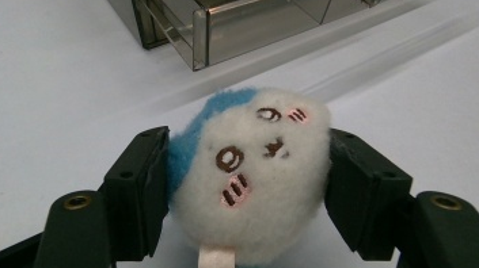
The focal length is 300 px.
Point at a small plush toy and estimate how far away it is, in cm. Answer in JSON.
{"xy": [247, 164], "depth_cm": 7.5}
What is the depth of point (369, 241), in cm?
7.5
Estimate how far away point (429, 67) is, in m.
0.193
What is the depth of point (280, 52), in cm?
19.8
